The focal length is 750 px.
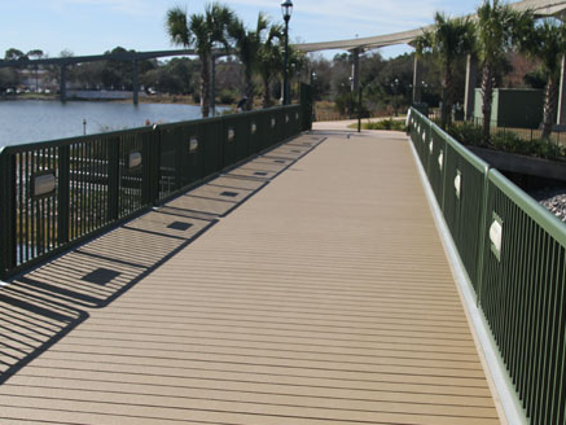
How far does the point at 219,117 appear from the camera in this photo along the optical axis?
15.0 m

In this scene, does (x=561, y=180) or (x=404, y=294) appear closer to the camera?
(x=404, y=294)

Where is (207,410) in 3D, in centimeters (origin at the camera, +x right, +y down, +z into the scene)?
(-43, 114, 438)

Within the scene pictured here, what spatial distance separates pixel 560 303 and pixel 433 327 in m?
2.47

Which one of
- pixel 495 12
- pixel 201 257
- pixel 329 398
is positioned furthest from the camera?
pixel 495 12

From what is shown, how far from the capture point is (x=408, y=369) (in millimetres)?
5074

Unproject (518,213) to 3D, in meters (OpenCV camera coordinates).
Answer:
(1.50, 0.00, 4.77)

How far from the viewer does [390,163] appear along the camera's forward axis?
64.0 ft

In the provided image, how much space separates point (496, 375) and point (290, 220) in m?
5.92

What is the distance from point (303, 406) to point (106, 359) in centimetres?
147

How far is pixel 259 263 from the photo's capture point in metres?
8.00

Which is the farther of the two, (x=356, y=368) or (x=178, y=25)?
(x=178, y=25)

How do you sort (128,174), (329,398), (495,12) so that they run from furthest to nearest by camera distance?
1. (495,12)
2. (128,174)
3. (329,398)

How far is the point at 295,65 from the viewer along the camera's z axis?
149ft

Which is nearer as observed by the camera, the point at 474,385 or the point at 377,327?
the point at 474,385

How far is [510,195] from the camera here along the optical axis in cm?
496

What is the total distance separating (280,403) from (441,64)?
128ft

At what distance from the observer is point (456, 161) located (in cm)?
902

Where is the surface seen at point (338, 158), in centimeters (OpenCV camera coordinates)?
(151, -146, 2042)

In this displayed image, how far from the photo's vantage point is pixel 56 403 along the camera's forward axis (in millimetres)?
4397

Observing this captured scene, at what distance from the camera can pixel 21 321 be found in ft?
19.1

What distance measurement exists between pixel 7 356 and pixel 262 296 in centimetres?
237

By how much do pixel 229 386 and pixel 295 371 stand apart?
0.50m
